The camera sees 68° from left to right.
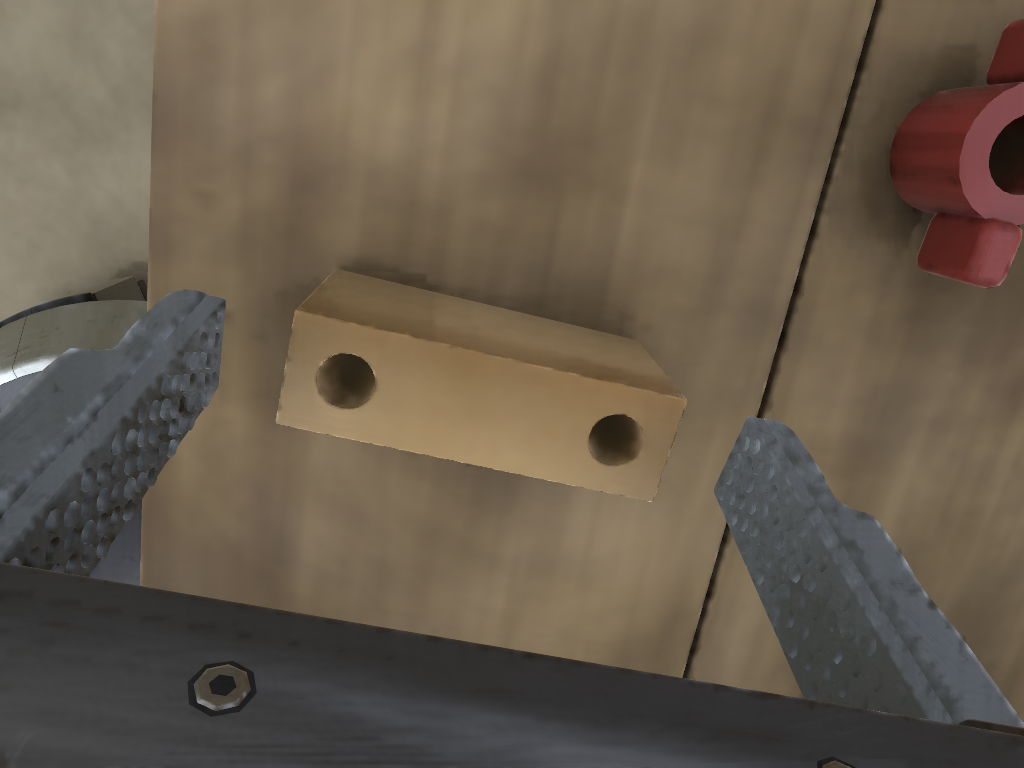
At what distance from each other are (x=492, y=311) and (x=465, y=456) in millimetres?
46

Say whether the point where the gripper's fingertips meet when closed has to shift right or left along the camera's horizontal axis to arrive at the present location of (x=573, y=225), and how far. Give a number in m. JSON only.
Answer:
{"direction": "right", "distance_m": 0.020}

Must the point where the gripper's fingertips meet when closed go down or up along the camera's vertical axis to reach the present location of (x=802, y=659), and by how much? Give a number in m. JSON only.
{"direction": "down", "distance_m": 0.039}

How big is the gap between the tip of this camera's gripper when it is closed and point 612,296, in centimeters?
5.9

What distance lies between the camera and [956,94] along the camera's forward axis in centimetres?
17.4

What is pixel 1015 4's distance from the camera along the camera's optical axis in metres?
0.179

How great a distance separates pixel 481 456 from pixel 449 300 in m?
0.048

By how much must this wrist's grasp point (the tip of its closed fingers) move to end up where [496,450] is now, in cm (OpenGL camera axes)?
(0.2, -1.0, -0.2)

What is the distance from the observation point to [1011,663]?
240 mm

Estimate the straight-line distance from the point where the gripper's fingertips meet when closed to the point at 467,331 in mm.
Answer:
17

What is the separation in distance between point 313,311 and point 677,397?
74 millimetres

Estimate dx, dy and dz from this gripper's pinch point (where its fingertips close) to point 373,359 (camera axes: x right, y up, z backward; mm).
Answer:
(-22, 8, 6)

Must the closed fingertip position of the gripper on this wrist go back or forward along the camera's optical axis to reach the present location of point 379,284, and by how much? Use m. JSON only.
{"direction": "forward", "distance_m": 0.030}

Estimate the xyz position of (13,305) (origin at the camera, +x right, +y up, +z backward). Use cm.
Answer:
(-63.0, 9.9, -95.0)

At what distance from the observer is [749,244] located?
0.633 ft

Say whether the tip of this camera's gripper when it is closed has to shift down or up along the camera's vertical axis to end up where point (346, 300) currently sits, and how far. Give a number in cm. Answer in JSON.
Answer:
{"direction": "up", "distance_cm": 2.1}

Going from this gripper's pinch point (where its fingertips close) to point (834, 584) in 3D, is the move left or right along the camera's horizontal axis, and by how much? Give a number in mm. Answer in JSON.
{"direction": "right", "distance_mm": 54}

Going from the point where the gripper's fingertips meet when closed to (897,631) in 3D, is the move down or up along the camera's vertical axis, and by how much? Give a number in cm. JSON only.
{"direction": "down", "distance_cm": 3.1}

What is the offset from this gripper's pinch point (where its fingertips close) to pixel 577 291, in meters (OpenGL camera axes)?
(0.022, 0.027, -0.041)

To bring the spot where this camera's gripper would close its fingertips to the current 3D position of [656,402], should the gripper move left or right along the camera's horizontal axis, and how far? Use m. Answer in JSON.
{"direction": "right", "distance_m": 0.034}
